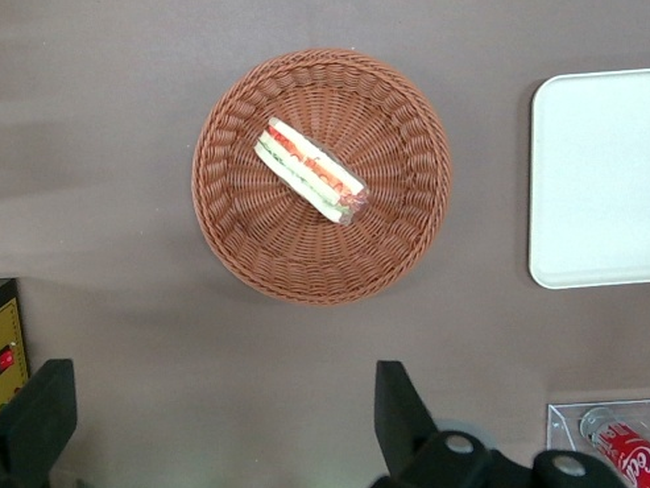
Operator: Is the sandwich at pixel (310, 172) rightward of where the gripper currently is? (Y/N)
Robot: Y
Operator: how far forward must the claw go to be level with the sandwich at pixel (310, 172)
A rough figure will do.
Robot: ~0.38 m
